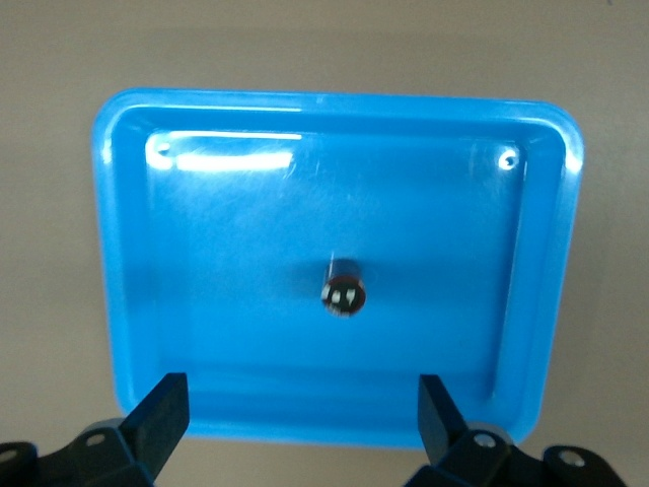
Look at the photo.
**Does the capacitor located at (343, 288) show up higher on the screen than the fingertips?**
Yes

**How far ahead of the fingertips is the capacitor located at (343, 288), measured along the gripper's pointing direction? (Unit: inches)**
4.2 inches

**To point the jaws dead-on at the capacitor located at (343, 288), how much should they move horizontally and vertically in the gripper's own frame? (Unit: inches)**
Right by 0.8 inches and up by 1.0 inches

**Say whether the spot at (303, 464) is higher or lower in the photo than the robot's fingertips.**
Lower

